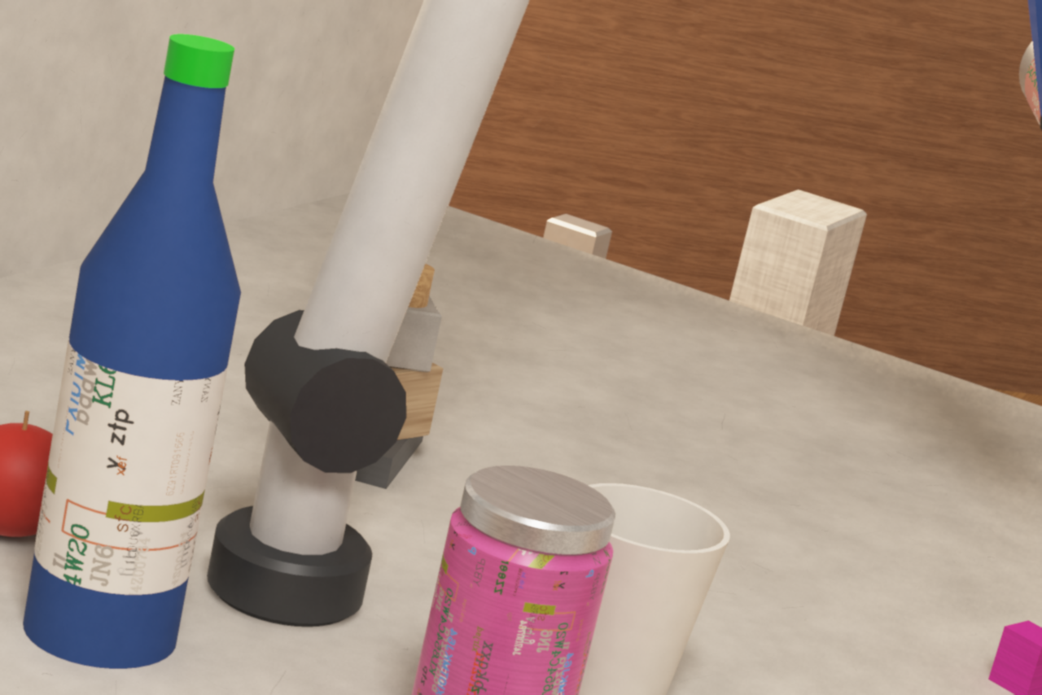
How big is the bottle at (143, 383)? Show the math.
Real size: about 30.5 cm
Endpoints: (96, 666), (201, 36)
Size in the image = sqrt((201 - 96)^2 + (666 - 36)^2) = 639 px
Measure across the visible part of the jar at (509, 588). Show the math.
Real size: about 7.5 cm
Endpoints: (439, 573), (599, 609)
Size in the image = sqrt((599 - 439)^2 + (609 - 573)^2) = 164 px
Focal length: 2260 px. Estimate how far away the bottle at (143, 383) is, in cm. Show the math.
Distance = focal length * real size / size in the image = 2260 * 30.5 / 639 = 107.9 cm
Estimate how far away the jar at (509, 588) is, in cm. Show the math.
Distance = focal length * real size / size in the image = 2260 * 7.5 / 164 = 103.4 cm
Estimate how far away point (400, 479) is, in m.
1.399
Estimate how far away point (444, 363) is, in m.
1.634
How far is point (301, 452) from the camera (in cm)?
113.9
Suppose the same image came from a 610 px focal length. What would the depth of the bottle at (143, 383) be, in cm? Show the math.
Distance = focal length * real size / size in the image = 610 * 30.5 / 639 = 29.1 cm
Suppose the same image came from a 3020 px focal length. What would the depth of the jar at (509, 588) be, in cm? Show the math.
Distance = focal length * real size / size in the image = 3020 * 7.5 / 164 = 138.1 cm
